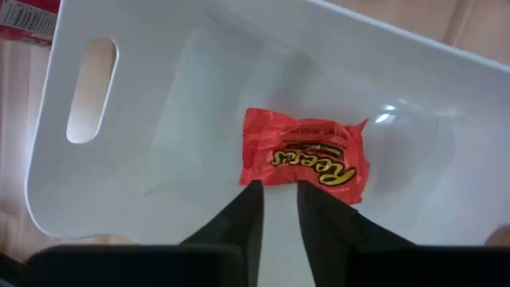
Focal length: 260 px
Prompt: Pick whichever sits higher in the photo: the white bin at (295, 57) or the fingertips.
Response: the white bin at (295, 57)

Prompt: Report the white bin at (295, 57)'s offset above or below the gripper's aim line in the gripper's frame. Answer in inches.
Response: up 2.1 in

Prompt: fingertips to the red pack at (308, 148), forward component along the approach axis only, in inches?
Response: ~1.2 in

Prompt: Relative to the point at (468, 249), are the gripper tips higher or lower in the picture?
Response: higher

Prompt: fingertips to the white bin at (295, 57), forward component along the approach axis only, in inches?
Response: ~2.8 in

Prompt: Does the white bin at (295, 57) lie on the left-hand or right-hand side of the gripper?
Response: right

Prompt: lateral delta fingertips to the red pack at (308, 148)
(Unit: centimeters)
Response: right 1.7 cm

